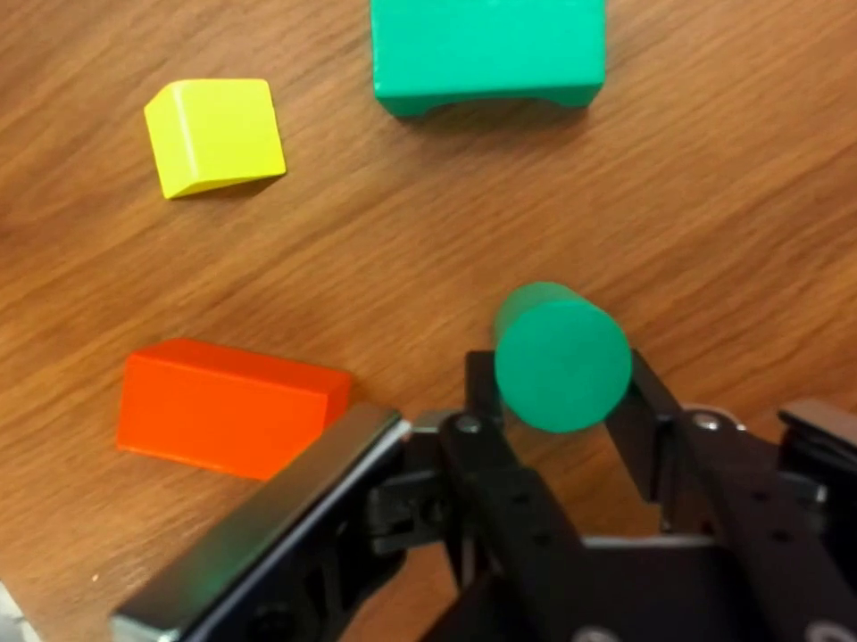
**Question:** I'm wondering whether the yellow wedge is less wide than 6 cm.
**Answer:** yes

